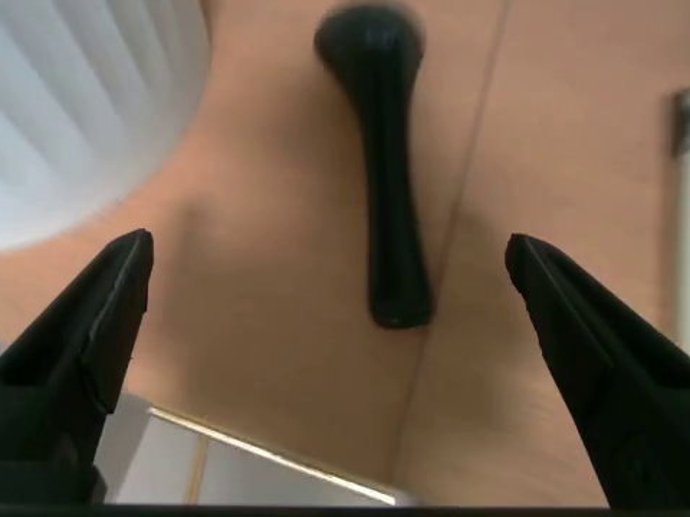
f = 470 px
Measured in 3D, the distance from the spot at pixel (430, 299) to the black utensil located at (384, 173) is 6 centimetres.
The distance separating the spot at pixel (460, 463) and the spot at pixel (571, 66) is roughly 21 centimetres.
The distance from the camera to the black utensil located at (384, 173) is 20 centimetres.
